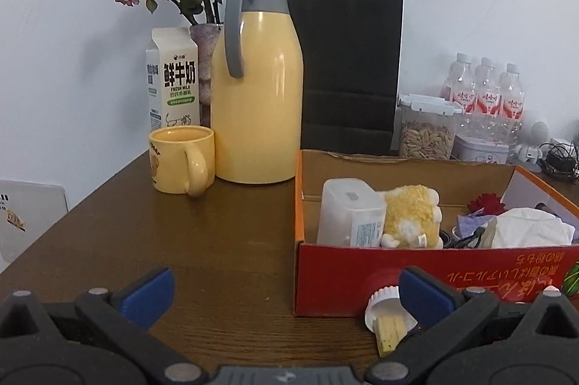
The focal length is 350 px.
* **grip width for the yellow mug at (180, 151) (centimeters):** 9.1
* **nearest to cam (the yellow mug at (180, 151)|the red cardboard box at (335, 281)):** red cardboard box
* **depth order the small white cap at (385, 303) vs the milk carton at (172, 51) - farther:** milk carton
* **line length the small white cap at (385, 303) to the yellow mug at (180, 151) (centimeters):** 32.3
